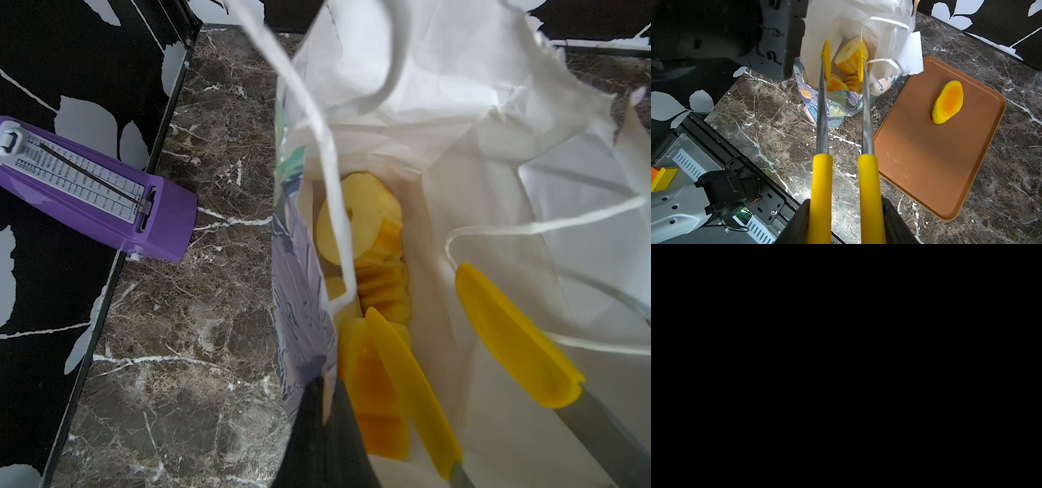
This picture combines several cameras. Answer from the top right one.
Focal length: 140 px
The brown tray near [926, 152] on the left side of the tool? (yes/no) no
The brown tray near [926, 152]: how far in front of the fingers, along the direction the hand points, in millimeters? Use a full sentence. Ignoring sideways offset, the brown tray near [926, 152] is ahead of the fingertips along the approach axis by 252 mm.
